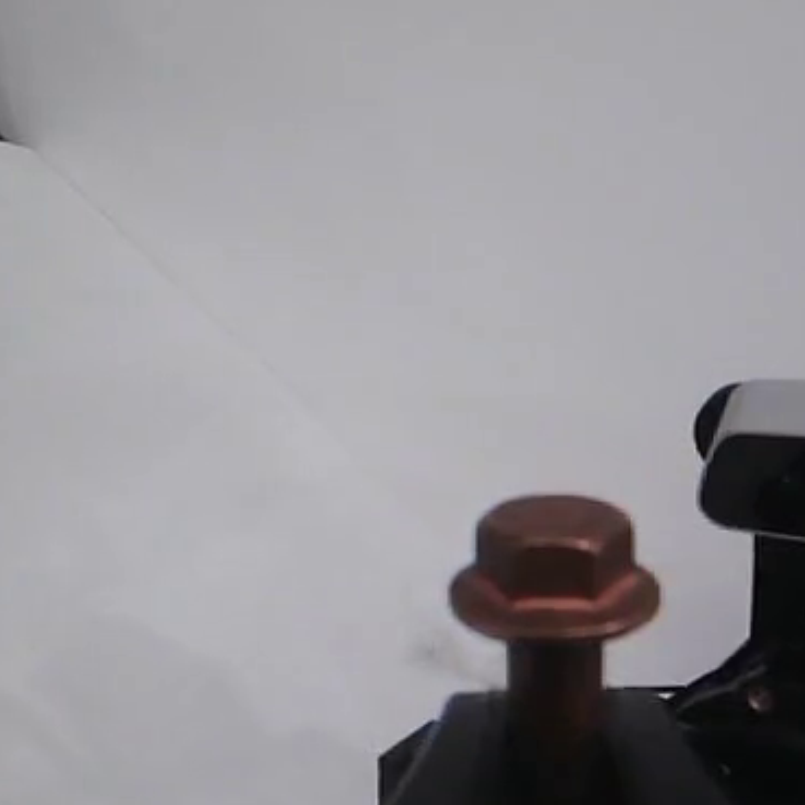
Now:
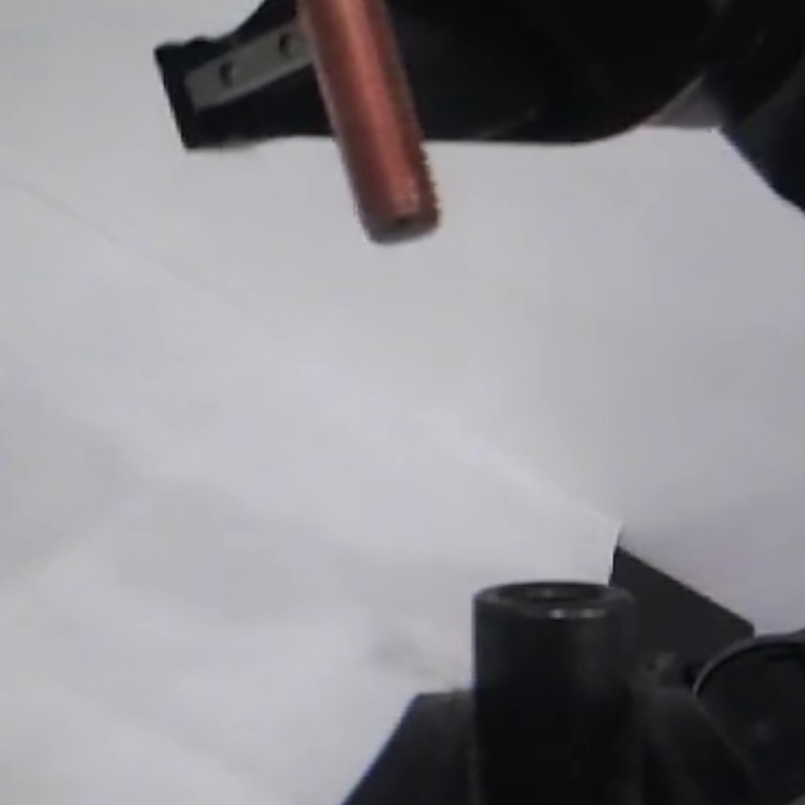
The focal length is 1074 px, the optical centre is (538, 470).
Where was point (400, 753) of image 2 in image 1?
on the gripper
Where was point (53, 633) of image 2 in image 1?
[64, 711]
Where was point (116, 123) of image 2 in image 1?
[247, 189]
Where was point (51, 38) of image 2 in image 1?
[208, 91]
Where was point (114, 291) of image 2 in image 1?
[192, 353]
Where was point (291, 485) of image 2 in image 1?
[336, 603]
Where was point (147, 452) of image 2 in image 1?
[197, 529]
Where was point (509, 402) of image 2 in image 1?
hidden
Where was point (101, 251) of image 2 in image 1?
[187, 312]
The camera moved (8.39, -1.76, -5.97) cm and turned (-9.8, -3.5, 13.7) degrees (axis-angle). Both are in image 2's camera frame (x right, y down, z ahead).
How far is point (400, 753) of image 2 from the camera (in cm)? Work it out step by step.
Match in image 1: it moves with the camera, so can't triangulate
Depth ≈ 10.0 cm
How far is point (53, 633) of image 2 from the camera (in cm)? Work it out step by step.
Match in image 1: (64, 711)
Lens distortion: small
With the camera's turn undone = (64, 711) rotated by (9.8, 3.5, -13.7) degrees = (198, 613)
Disparity in x = 198 - 53 = 145 px
Pixels from centre = 198 - 538 = -340 px
Depth = (focal length × move right - pixels from centre × move ahead) / disparity = (1074 × 8.39 - (-340) × (-5.97)) / 145 = (9010.86 - 2029.8) / 145 = 6981.06 / 145 = 48.1 cm
